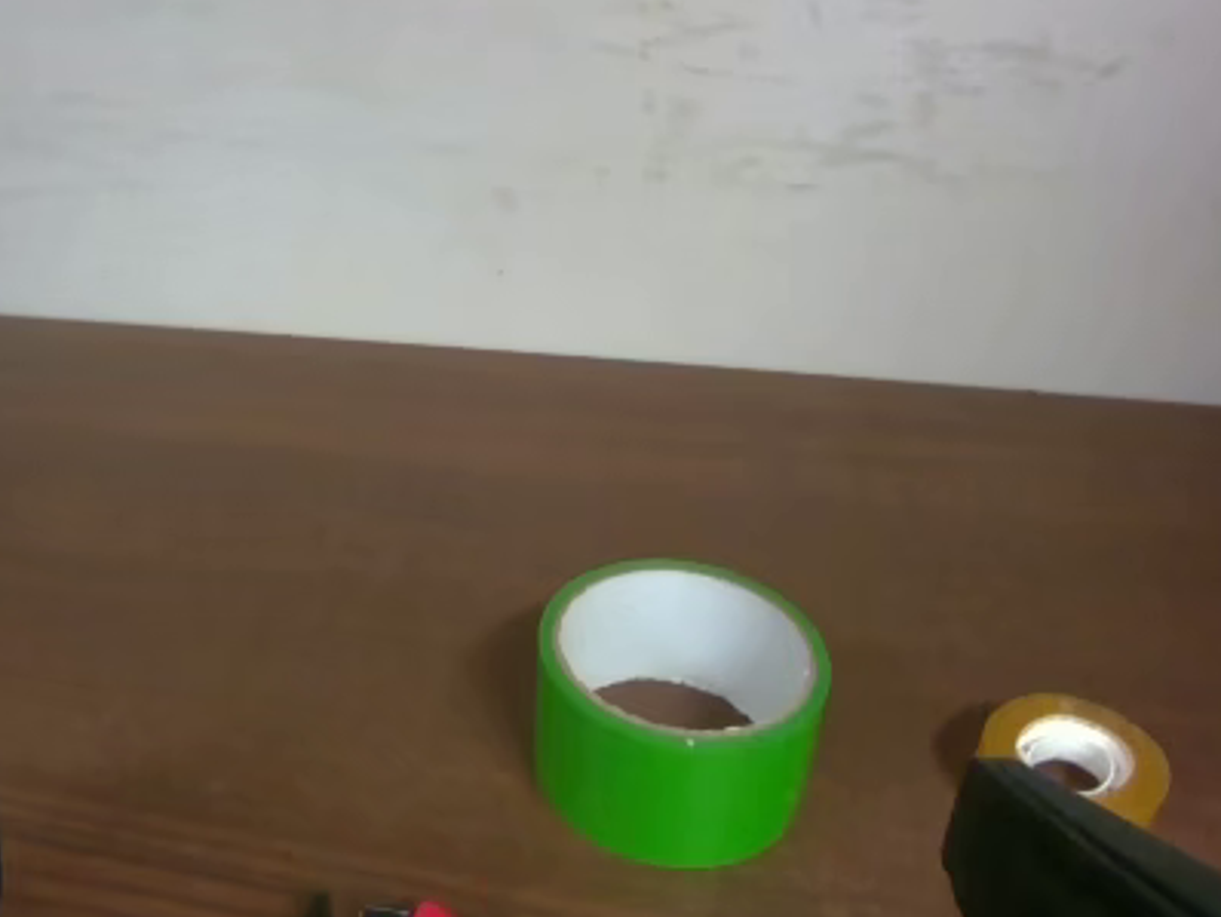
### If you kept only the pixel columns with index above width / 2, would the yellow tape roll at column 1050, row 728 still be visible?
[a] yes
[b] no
a

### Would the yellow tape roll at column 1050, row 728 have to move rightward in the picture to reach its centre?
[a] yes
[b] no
b

